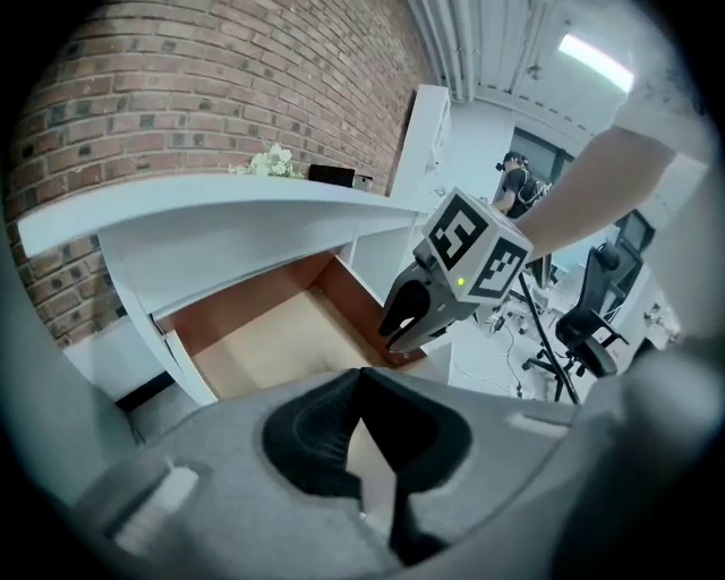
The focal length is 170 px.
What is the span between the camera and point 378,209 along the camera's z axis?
362mm

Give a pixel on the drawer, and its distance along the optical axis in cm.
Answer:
(283, 340), 27.4 cm

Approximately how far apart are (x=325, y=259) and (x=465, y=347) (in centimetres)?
124.4

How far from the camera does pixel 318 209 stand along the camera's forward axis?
196mm

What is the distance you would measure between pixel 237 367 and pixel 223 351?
0.102ft

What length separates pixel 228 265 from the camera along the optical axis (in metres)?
0.132

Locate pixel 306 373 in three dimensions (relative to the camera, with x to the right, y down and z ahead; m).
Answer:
(-0.092, 0.144, 0.264)

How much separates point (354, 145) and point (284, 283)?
108.4 centimetres

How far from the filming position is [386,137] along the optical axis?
111.2 cm

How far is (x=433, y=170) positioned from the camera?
5.621 ft

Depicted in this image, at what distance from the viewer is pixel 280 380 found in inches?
9.15

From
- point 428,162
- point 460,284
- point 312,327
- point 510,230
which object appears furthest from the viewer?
point 428,162

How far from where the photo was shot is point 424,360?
0.320m

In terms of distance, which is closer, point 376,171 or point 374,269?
point 374,269

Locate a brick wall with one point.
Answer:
(171,102)

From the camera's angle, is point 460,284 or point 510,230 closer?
point 510,230

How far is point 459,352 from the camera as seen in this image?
1.048 metres

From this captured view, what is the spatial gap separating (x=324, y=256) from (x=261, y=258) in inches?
5.60

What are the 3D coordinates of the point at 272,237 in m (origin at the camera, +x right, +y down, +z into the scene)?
(-0.090, -0.052, 0.160)
